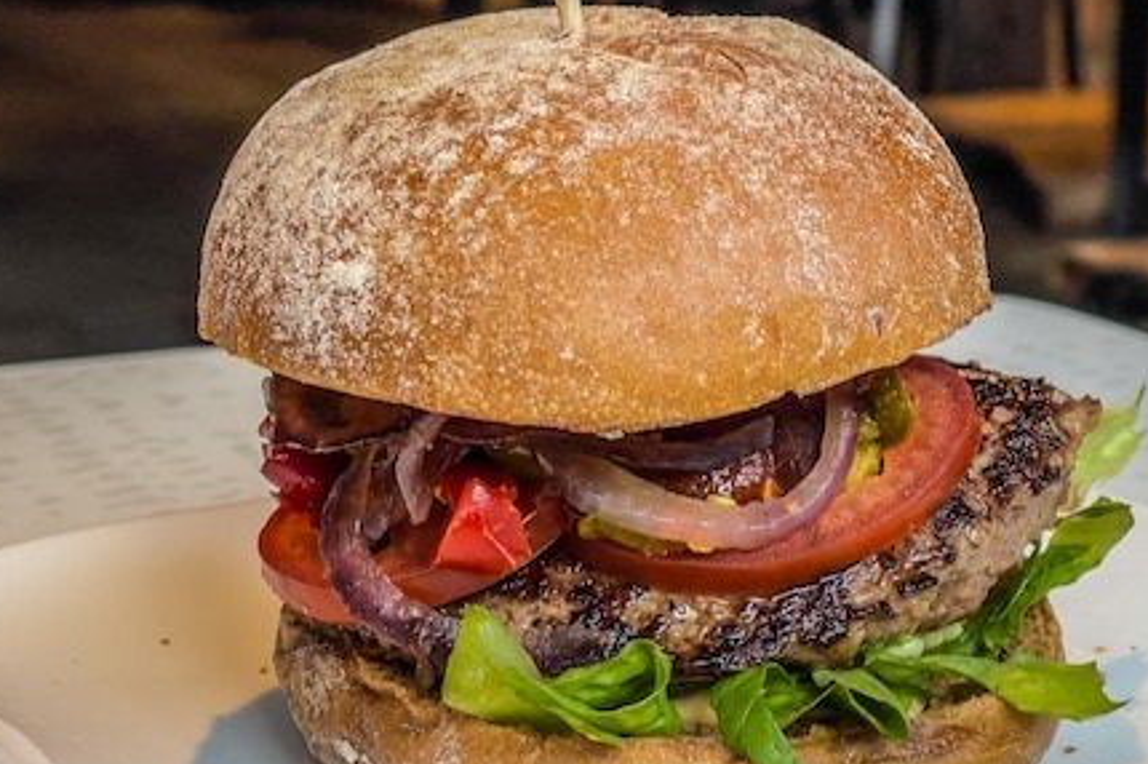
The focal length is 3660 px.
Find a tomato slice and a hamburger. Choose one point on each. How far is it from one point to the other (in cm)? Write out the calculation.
Tomato slice: pixel (850, 508), depth ~ 52.3 cm
Hamburger: pixel (650, 450), depth ~ 52.0 cm
Gap across the image ~ 3.0 cm
Depth gap = 52.3 - 52.0 = 0.3 cm
Distance = sqrt(gap across the image**2 + depth gap**2) = sqrt(3.0**2 + 0.3**2) = 3.0 cm
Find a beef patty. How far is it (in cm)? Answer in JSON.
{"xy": [847, 597], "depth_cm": 51.7}
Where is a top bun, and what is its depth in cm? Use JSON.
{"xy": [591, 223], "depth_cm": 50.1}
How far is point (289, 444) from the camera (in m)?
0.550
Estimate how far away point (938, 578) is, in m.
0.525
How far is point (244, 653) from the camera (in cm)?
58.8
